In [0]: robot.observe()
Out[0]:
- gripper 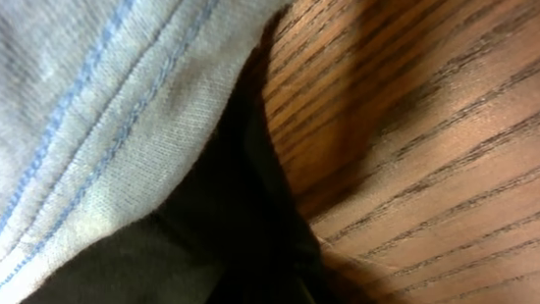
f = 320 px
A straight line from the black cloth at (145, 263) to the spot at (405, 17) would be 0.10 metres long.
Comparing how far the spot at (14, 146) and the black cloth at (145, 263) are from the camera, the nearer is the spot at (14, 146).
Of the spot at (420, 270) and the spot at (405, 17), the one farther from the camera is the spot at (420, 270).
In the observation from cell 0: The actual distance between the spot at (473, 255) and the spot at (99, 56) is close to 0.11 metres.
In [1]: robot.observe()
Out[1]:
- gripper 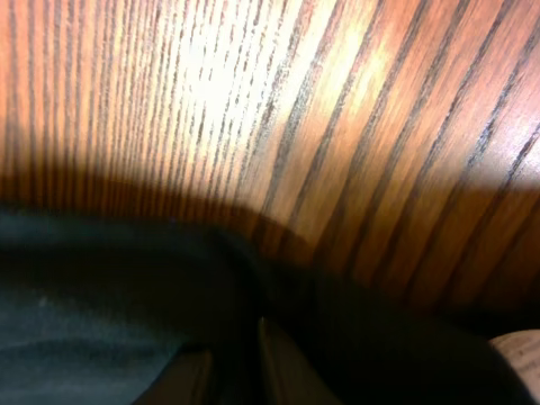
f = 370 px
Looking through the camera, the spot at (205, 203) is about 0.12 metres away.
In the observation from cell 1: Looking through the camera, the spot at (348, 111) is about 0.10 metres away.
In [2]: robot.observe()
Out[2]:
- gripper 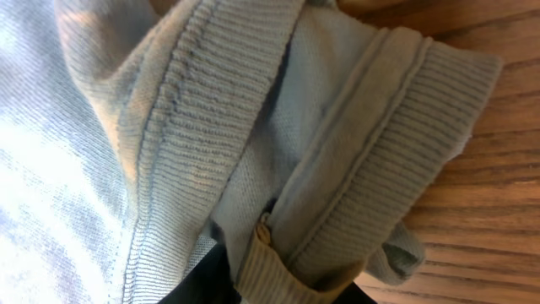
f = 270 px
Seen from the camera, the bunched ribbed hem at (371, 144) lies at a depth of 0.06 metres.
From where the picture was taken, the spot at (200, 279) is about 0.06 metres away.
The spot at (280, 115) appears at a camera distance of 0.07 metres.
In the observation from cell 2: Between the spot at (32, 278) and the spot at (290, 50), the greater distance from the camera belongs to the spot at (32, 278).
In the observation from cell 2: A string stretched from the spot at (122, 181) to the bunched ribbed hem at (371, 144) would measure 0.08 metres.
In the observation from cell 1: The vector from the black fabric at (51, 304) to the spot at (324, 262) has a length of 0.09 metres.
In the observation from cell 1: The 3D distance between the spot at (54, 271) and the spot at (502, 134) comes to 0.14 metres.
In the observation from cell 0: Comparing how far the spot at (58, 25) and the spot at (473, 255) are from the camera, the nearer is the spot at (58, 25).
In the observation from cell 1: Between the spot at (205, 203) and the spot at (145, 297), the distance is 0.04 metres.
